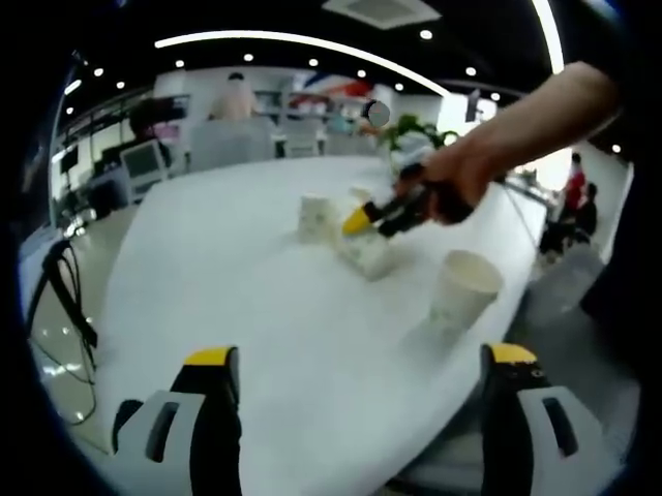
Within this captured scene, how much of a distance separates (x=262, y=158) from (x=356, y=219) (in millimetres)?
1000

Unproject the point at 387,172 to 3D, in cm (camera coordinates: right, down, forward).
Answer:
(16.7, -40.8, 103.7)

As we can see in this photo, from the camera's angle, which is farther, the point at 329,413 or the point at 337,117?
the point at 337,117

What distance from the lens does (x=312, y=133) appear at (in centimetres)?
269.2

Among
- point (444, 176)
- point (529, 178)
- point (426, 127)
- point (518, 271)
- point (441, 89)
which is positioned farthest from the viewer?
point (441, 89)

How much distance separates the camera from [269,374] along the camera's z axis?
18.1cm

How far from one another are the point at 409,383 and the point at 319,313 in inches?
5.24

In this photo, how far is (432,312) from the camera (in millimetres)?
233

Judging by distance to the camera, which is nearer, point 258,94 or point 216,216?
point 216,216

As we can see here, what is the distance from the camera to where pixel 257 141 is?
0.984 m

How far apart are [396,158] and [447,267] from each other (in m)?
0.197

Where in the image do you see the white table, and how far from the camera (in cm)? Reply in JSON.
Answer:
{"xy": [238, 289], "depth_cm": 27.0}

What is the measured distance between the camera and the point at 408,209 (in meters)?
0.309

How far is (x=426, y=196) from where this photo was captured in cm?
28.1

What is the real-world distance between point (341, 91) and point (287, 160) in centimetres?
503.8

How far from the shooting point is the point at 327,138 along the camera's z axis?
2877 mm

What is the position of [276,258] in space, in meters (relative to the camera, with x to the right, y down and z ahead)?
(-0.124, 0.008, 0.340)

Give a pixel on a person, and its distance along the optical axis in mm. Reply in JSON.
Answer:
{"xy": [233, 98], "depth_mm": 1650}

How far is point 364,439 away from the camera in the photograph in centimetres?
13.8

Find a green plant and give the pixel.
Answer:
(409,129)
